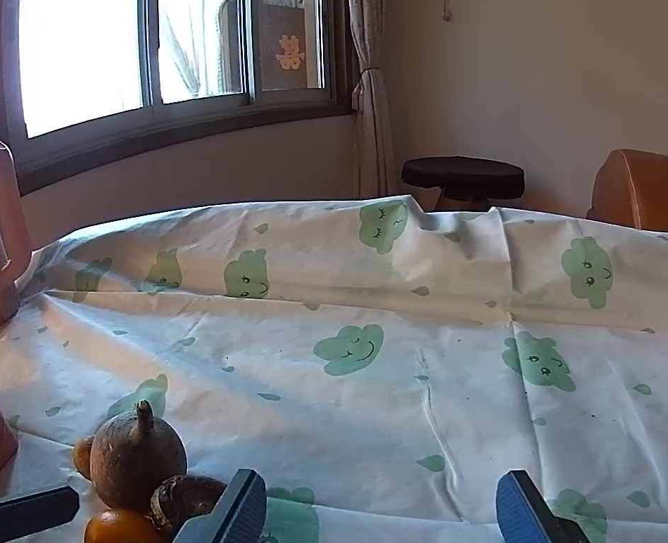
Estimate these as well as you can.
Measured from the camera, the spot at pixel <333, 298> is 34cm away.
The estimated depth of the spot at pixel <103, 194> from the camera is 121cm.
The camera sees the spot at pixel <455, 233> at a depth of 35cm.
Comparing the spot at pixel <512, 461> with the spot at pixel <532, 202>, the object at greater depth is the spot at pixel <532, 202>.
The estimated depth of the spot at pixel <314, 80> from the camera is 216cm.
